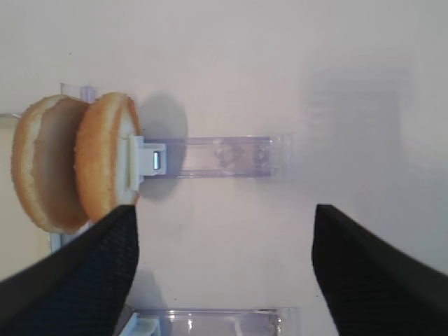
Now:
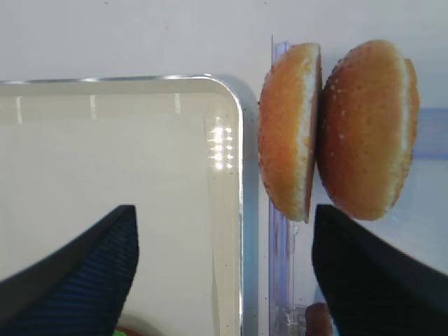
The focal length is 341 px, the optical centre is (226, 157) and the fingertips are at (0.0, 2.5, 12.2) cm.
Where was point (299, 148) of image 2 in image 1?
[26, 178]
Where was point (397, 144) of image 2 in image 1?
[100, 171]
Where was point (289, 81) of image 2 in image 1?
[22, 127]
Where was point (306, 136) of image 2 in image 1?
[31, 168]
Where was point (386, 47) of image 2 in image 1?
[106, 100]
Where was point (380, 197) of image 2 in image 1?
[97, 209]
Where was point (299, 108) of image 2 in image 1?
[24, 148]
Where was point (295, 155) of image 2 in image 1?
[23, 183]
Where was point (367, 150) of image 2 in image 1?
[83, 176]
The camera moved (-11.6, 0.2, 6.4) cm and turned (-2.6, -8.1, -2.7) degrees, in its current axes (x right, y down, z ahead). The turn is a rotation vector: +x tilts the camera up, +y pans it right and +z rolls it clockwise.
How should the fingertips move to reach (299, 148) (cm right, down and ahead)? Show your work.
In image 1: (26, 178)
Lens distortion: small
Corrected for the turn = (26, 178) rotated by (2.6, 8.1, 2.7) degrees = (86, 154)
Shift in x = 86 − 299 = -213 px
Pixels from centre = 86 − 226 = -140 px
Depth = (focal length × move right − pixels from centre × move ahead) ÷ shift = (341 × (-11.6) − (-140) × 6.4) ÷ (-213) = (-3955.6 − (-896)) ÷ (-213) = -3059.6 ÷ (-213) = 14.4 cm
Right of the camera = (x − centre x) × depth ÷ focal length = (299 − 226) × 14.4 ÷ 341 = 3.1 cm
Down from the camera = (y − centre y) × depth ÷ focal length = (148 − 157) × 14.4 ÷ 341 = -0.4 cm
Offset = (right, down, depth) − fingertips = (3.1, -0.4, 14.4) − (0.0, 2.5, 12.2) = (3.1, -2.9, 2.2) cm
Would the fingertips close on that exact spot? no
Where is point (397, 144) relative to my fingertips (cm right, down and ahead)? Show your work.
In image 1: (100, 171)
Lens distortion: small
Corrected for the turn = (100, 171) rotated by (2.6, 8.1, 2.7) degrees = (152, 151)
Shift in x = 152 − 397 = -245 px
Pixels from centre = 152 − 226 = -74 px
Depth = (focal length × move right − pixels from centre × move ahead) ÷ shift = (341 × (-11.6) − (-74) × 6.4) ÷ (-245) = (-3955.6 − (-473.6)) ÷ (-245) = -3482 ÷ (-245) = 14.2 cm
Right of the camera = (x − centre x) × depth ÷ focal length = (397 − 226) × 14.2 ÷ 341 = 7.1 cm
Down from the camera = (y − centre y) × depth ÷ focal length = (144 − 157) × 14.2 ÷ 341 = -0.5 cm
Offset = (right, down, depth) − fingertips = (7.1, -0.5, 14.2) − (0.0, 2.5, 12.2) = (7.1, -3.0, 2.0) cm
Would the fingertips close on that exact spot? no
